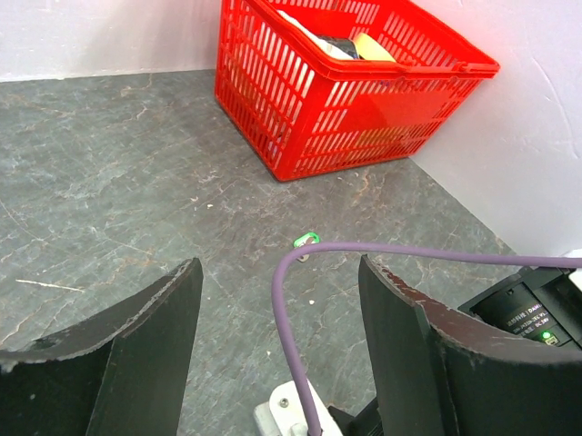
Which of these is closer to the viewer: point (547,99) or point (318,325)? Of point (547,99) and point (318,325), the one in front from the camera's view is point (318,325).
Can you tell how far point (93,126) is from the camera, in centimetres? The range from the camera to point (93,126) is 60.8 cm.
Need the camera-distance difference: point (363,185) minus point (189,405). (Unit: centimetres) Point (363,185) sits deeper in the scene than point (189,405), by 35.7 cm.
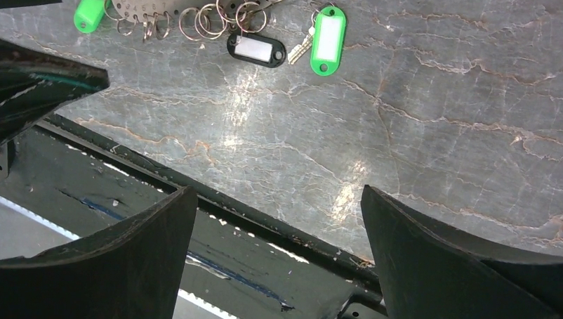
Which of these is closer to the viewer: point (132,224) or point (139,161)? Of point (132,224) and point (139,161), the one in front from the camera's view is point (132,224).
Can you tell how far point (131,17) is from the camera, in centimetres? The range from the camera to point (131,17) is 26.0 cm.
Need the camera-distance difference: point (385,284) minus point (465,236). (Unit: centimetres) Point (385,284) sits deeper in the scene than point (465,236), by 3.2 cm.
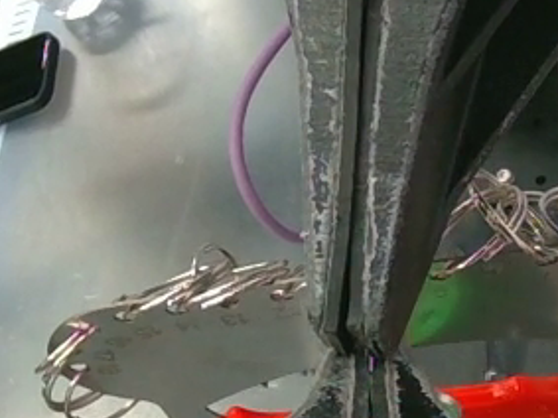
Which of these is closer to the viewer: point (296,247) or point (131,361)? Of point (296,247) and point (131,361), the one in front from the camera's view is point (131,361).
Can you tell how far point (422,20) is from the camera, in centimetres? The range from the camera to point (422,20) is 10.5 cm.
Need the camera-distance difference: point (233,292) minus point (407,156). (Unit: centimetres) Point (233,292) sits deeper in the scene than point (407,156), by 5.2 cm.
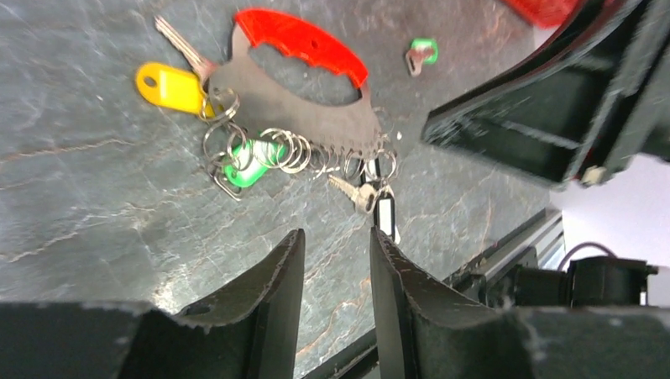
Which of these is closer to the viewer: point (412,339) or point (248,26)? Of point (412,339) and point (248,26), the one in front from the camera's view is point (412,339).
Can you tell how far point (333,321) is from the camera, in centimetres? The range from the camera to point (333,321) is 25.8 cm.
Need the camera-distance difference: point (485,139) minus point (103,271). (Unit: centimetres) Point (485,139) sits deeper in the scene than point (103,271), by 4.0 cm.
